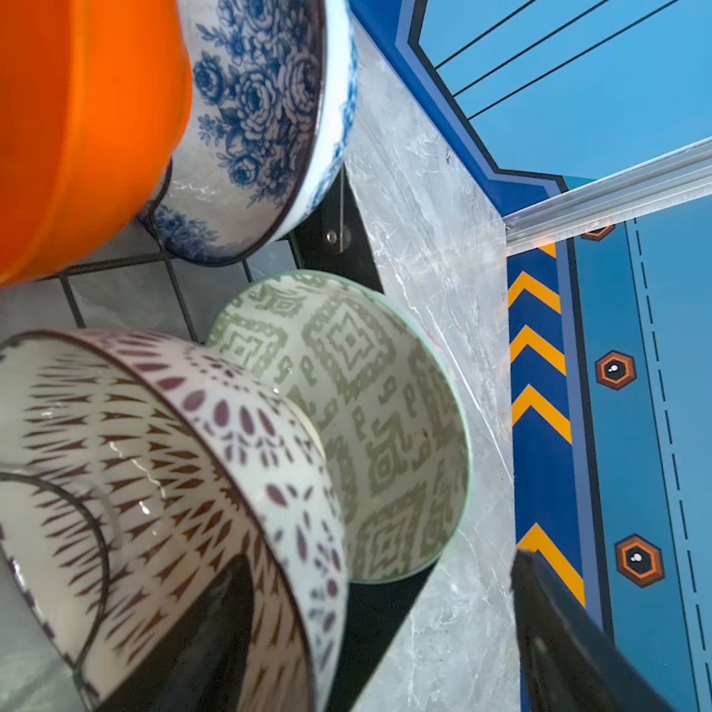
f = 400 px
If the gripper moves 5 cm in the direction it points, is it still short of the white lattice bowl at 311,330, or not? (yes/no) Yes.
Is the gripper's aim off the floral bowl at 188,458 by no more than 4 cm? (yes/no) No.
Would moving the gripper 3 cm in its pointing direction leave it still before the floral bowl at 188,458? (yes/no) Yes.
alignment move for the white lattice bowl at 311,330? Left 3 cm, then up 1 cm.
